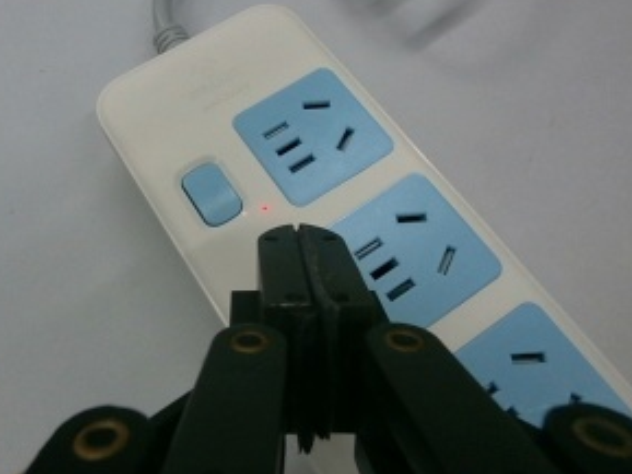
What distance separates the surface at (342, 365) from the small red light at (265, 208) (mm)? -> ~58 mm
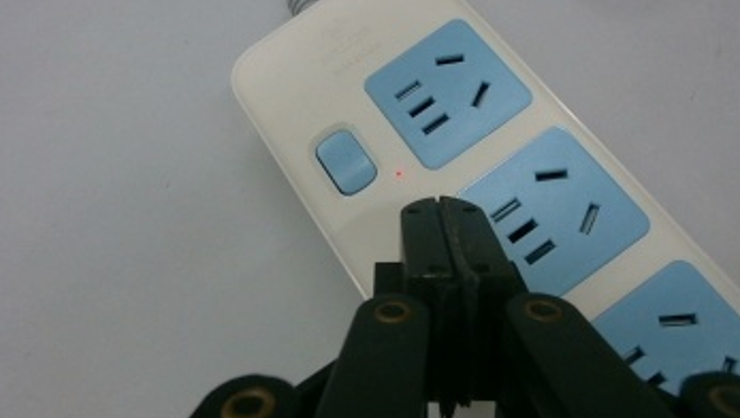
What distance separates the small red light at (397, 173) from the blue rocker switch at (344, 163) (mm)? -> ~15 mm
